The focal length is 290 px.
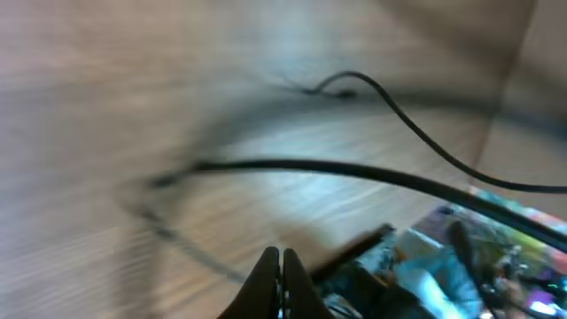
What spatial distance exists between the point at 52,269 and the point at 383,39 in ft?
1.383

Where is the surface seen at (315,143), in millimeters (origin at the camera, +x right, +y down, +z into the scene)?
(40, -22, 363)

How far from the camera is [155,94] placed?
23.1 centimetres

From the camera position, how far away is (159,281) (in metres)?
0.302

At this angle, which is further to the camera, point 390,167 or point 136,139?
point 390,167

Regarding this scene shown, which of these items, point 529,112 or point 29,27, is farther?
point 529,112

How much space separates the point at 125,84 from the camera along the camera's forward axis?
0.216 meters

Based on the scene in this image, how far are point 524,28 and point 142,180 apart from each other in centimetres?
79.3

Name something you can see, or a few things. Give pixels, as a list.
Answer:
- thin strand [403,115]

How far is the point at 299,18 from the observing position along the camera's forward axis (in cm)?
28.1

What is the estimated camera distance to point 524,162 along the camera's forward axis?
69.2 cm

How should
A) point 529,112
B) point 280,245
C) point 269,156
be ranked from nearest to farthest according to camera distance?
point 269,156 < point 280,245 < point 529,112

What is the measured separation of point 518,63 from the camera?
644 mm

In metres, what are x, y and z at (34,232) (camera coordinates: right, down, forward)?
(-0.191, 0.055, 0.217)

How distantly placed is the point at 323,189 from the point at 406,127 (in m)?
0.189

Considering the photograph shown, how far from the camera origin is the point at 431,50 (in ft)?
1.435

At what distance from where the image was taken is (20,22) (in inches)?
6.74

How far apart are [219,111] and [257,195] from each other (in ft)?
0.380
